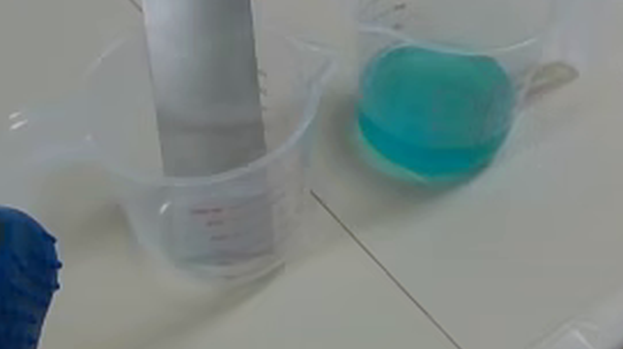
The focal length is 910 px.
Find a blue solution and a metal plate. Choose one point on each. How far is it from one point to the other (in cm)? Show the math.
Blue solution: pixel (435, 109), depth: about 40.7 cm
Metal plate: pixel (203, 67), depth: about 37.2 cm
Offset across the image: about 10.0 cm
Depth offset = 40.7 - 37.2 = 3.5 cm
Straight-line distance = sqrt(offset across the image^2 + depth offset^2) = sqrt(10.0^2 + 3.5^2) = 10.6 cm
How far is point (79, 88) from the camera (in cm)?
47.2
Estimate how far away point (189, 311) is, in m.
0.383
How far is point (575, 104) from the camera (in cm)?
47.2
